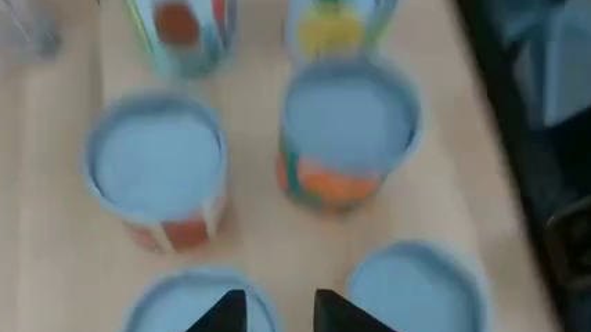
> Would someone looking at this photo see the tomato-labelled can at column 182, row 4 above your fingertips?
yes
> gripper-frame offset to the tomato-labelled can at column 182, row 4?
left 0.037 metres, up 0.084 metres, forward 0.145 metres
